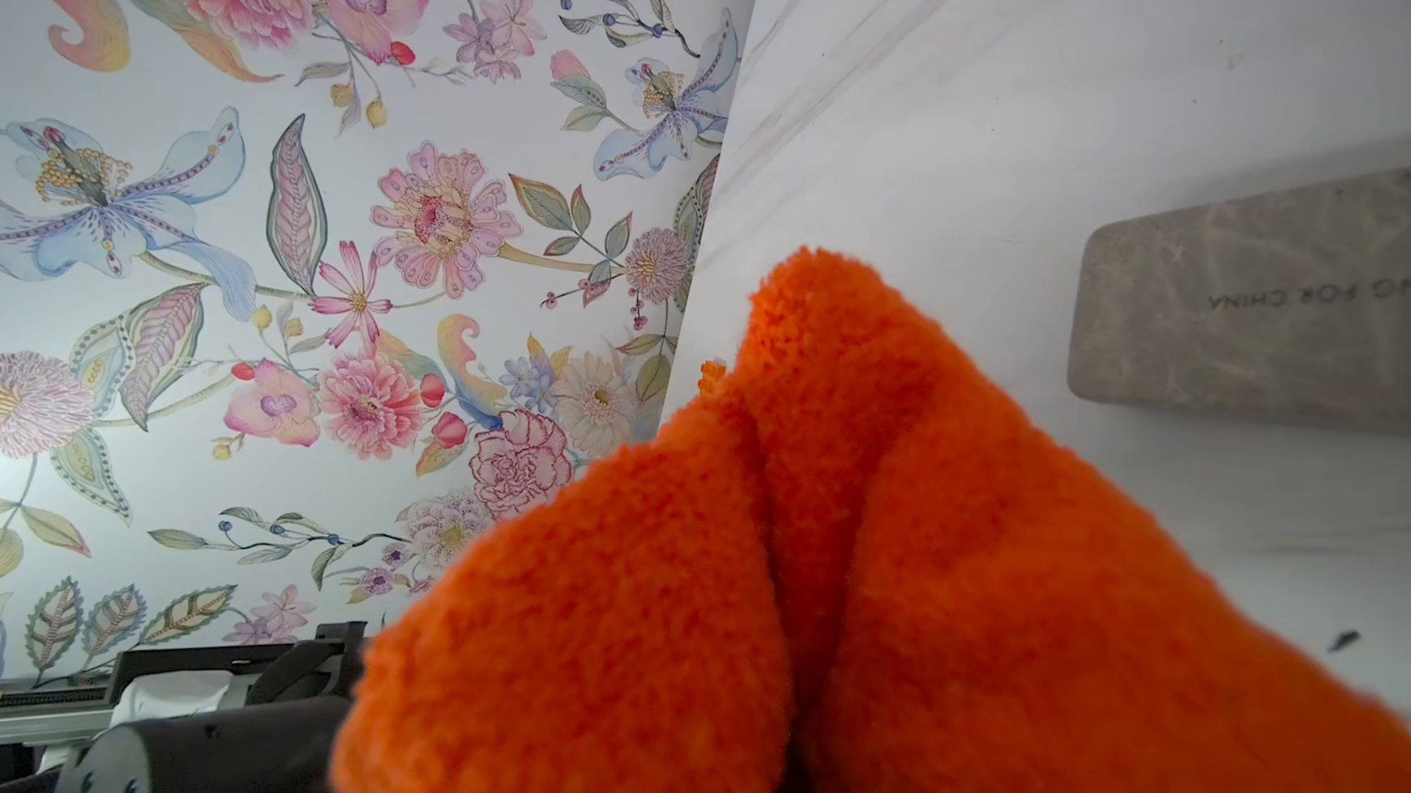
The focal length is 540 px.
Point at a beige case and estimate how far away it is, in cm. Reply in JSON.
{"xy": [1297, 302], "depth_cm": 16.3}
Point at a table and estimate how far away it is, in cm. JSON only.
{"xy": [1041, 105], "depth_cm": 28.0}
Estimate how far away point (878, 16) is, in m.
0.409
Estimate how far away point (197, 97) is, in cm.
51.1
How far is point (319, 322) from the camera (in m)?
0.603
